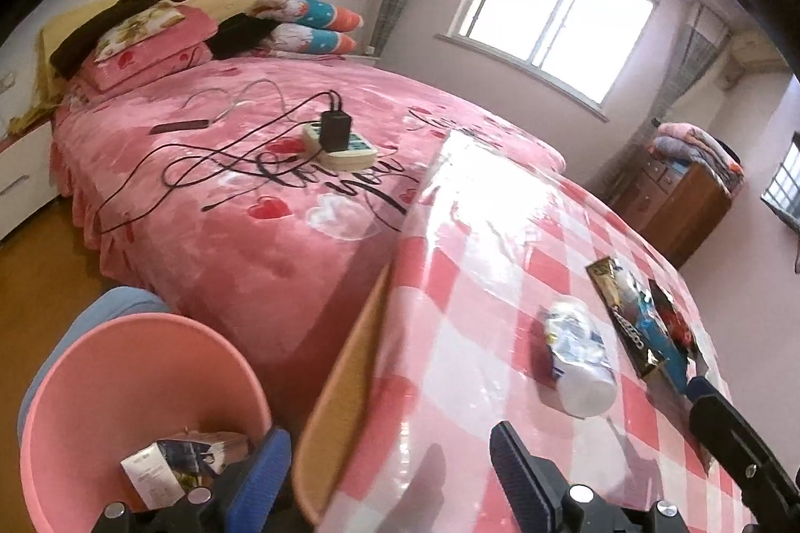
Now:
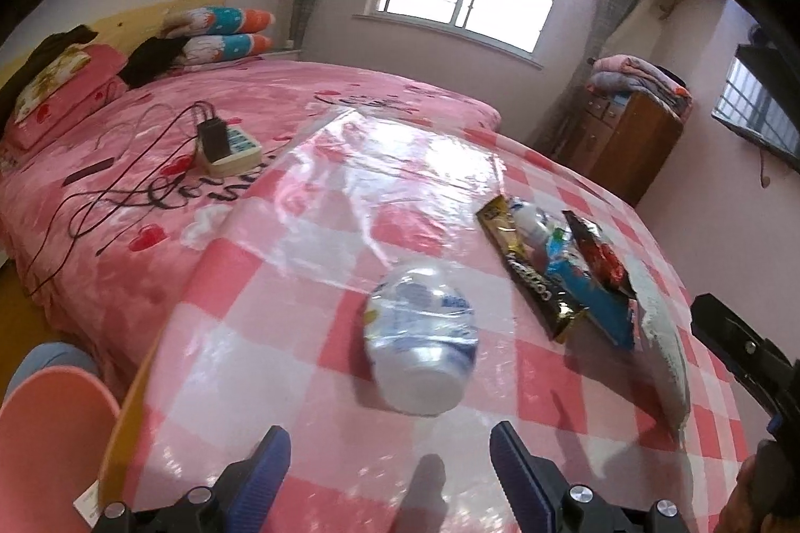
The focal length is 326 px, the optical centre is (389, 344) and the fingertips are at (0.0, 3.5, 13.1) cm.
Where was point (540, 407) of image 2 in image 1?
[637, 427]
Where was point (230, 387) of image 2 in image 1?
[458, 372]
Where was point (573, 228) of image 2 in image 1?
[654, 294]
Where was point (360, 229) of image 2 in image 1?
[514, 260]
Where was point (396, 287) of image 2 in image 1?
[564, 318]
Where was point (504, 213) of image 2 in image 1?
[610, 272]
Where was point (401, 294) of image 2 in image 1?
[566, 324]
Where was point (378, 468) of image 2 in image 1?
[557, 454]
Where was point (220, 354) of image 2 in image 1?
[446, 342]
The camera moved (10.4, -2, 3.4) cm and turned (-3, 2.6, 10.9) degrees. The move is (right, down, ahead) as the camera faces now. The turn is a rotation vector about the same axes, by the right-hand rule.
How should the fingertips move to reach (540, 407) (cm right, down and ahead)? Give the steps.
In image 1: (637, 427)
Lens distortion: too large to triangulate
Depth by eye: about 17.3 cm
Right of the camera: about 8.8 cm
Down from the camera: about 3.6 cm
From the fingertips = (right, down, depth) - fingertips = (8.8, 3.6, 17.3) - (0.0, 3.5, 13.1) = (8.8, 0.1, 4.2) cm
Between the fingers? no
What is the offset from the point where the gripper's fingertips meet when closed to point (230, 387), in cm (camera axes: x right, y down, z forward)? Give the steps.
In image 1: (458, 372)
Lens distortion: too large to triangulate
Depth by eye: about 13.8 cm
Right of the camera: about -7.4 cm
Down from the camera: about 2.0 cm
From the fingertips = (right, down, depth) - fingertips = (-7.4, 2.0, 13.8) - (0.0, 3.5, 13.1) = (-7.4, -1.5, 0.7) cm
Between the fingers? no
